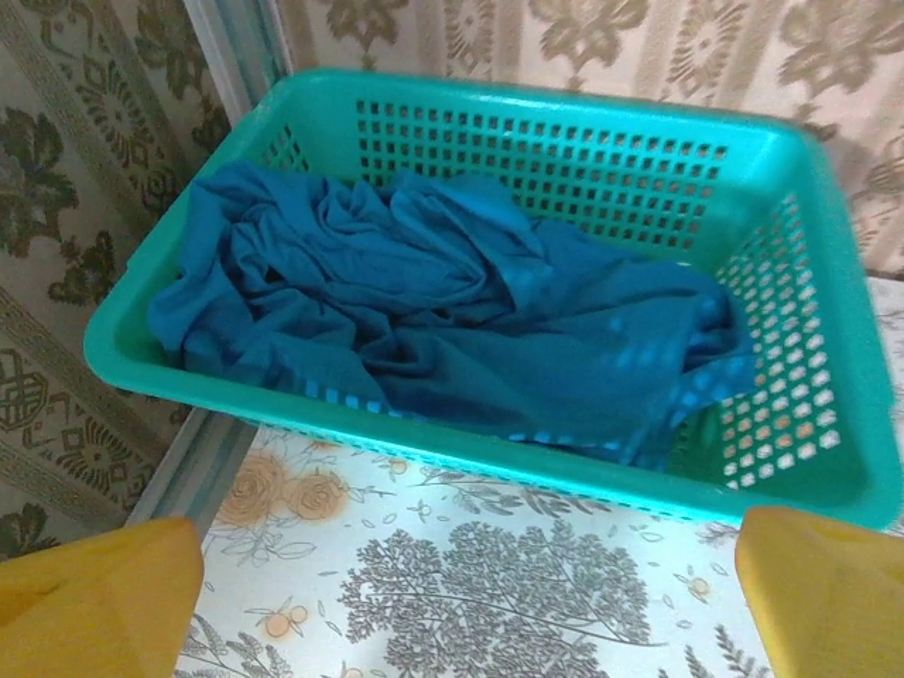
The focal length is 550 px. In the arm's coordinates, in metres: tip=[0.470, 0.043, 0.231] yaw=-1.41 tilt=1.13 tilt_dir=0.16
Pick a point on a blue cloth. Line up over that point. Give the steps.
Blue cloth: at (415, 297)
Spot straight below the gripper: below the image
Error right in the image ≈ -0.026 m
Error up in the image ≈ 0.190 m
Image right, in the arm's axes = (cos(yaw), sin(yaw)) = (cos(-1.41), sin(-1.41)) = (0.160, -0.987)
Image up, in the arm's axes = (-sin(yaw), cos(yaw)) = (0.987, 0.160)
Move = error right × image right + error up × image up = -0.026 × (0.160, -0.987) + 0.190 × (0.987, 0.160) = (0.183, 0.056) m
New position = tip + move = (0.470, 0.043) + (0.183, 0.056) = (0.653, 0.099) m
Length of the move = √(0.183² + 0.056²) = 0.191 m
Lined up to begin with (within 0.02 m)? 0.191 ≥ 0.02, so no
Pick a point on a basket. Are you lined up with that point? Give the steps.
Basket: at (732, 197)
Spot straight below the gripper: below the image
Error right in the image ≈ 0.179 m
Error up in the image ≈ 0.266 m
Image right, in the arm's axes = (cos(yaw), sin(yaw)) = (cos(-1.41), sin(-1.41)) = (0.160, -0.987)
Image up, in the arm's axes = (-sin(yaw), cos(yaw)) = (0.987, 0.160)
Move = error right × image right + error up × image up = 0.179 × (0.160, -0.987) + 0.266 × (0.987, 0.160) = (0.291, -0.134) m
New position = tip + move = (0.470, 0.043) + (0.291, -0.134) = (0.761, -0.091) m
Length of the move = √(0.291² + (-0.134)²) = 0.320 m
Lined up (within 0.02 m)? 0.320 ≥ 0.02, so no
